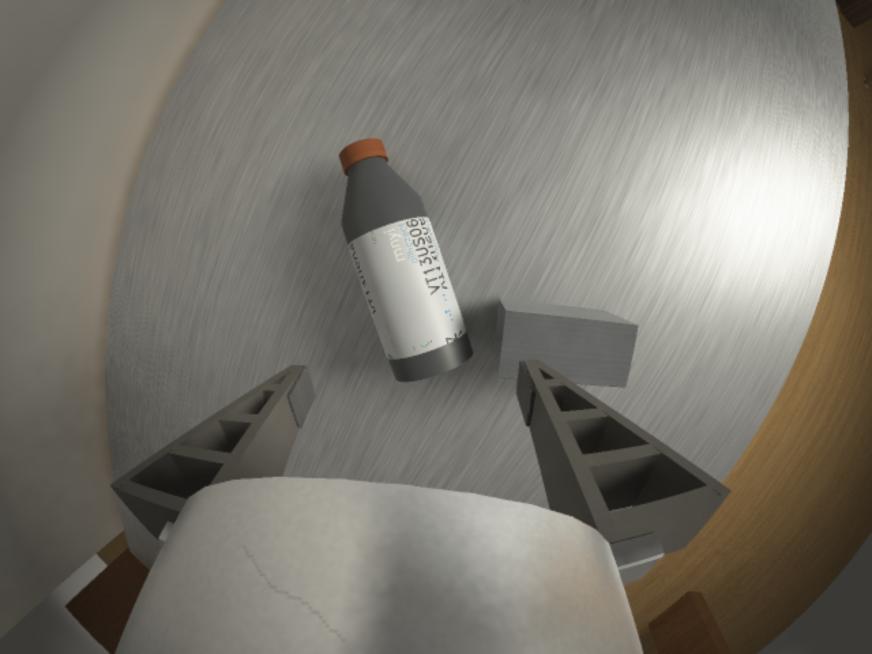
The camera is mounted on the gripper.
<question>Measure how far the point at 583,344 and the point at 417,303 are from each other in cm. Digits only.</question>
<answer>10</answer>
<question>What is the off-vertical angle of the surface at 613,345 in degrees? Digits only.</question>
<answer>90</answer>
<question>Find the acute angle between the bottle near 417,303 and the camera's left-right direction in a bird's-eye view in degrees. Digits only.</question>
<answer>71</answer>
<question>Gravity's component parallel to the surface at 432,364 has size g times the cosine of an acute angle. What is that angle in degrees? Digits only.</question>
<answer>79</answer>
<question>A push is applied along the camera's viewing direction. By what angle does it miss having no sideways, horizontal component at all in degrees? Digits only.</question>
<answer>13</answer>
